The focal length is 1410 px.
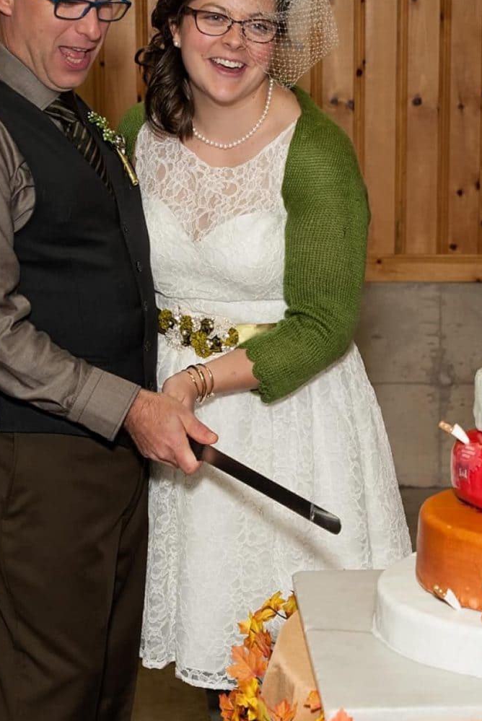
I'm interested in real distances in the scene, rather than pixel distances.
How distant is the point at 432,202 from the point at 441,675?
408 cm

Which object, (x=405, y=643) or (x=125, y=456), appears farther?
(x=125, y=456)

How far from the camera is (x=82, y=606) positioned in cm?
238

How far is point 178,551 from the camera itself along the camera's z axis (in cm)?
270

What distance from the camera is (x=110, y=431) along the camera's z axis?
2.30m

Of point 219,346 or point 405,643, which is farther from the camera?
point 219,346

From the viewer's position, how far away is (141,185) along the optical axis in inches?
105

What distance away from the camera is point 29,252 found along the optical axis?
90.5 inches

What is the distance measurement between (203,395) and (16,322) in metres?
0.41

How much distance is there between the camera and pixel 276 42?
257 centimetres

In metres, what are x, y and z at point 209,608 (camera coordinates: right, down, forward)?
(-0.06, 0.47, 2.65)

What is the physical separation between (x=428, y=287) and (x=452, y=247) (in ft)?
0.64

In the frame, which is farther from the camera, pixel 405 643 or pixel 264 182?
pixel 264 182

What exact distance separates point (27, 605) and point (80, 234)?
24.2 inches

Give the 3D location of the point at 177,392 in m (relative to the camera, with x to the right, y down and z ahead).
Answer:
(-0.11, 0.06, 2.47)

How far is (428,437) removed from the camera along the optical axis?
5.82m

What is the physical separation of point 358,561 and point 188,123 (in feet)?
2.92

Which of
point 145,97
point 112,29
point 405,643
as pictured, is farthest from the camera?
point 112,29

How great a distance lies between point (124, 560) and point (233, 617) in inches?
10.4

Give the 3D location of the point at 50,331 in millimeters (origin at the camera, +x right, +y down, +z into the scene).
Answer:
(-312, -47, 2337)

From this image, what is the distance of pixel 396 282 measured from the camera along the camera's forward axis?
18.9ft

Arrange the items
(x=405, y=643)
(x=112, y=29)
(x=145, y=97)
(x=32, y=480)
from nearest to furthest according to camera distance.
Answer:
(x=405, y=643)
(x=32, y=480)
(x=145, y=97)
(x=112, y=29)

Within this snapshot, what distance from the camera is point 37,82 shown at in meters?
2.34
